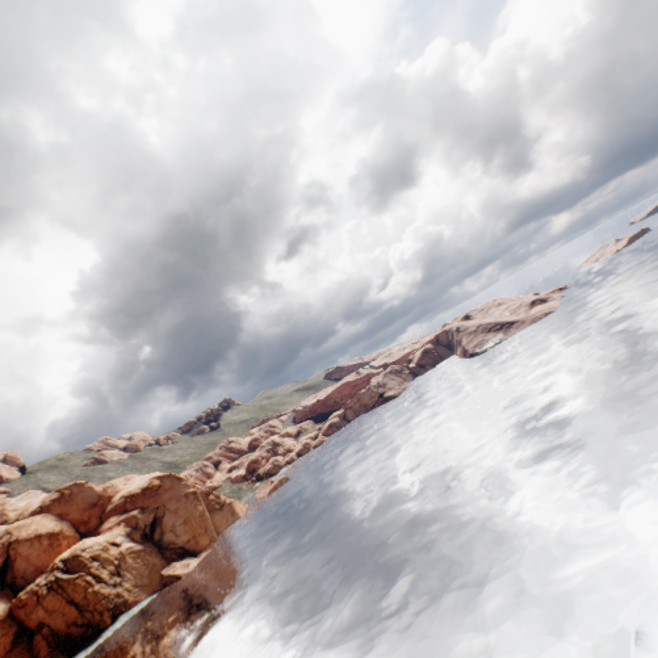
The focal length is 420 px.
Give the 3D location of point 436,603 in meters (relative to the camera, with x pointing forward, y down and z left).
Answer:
(33.39, 22.72, -8.79)

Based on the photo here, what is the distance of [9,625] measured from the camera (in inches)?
2724

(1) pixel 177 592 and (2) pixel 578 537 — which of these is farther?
(1) pixel 177 592

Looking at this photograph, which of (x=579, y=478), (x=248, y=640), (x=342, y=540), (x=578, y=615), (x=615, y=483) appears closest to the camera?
(x=578, y=615)

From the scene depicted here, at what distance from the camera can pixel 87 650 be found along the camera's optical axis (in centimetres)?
6657

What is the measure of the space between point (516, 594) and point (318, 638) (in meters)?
18.8

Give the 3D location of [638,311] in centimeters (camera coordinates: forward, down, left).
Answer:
(8120, -255, -5704)

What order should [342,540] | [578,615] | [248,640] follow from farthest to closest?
1. [342,540]
2. [248,640]
3. [578,615]

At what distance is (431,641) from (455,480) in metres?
26.1

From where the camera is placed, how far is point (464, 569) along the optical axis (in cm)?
3576

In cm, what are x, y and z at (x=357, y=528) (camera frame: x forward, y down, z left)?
(5577, 2757, -384)

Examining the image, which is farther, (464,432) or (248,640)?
(464,432)

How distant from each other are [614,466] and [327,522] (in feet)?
134

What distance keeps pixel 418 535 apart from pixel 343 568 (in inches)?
387

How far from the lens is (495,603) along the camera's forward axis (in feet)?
98.9

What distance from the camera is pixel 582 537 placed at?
1265 inches

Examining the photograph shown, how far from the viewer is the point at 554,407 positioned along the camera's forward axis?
59.3 meters

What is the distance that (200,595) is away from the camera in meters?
63.5

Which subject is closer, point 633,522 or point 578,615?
point 578,615

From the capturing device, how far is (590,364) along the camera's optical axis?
224 feet

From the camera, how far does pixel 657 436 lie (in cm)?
3984

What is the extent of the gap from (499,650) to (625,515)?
568 inches

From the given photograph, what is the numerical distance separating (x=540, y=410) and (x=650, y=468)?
2547 cm
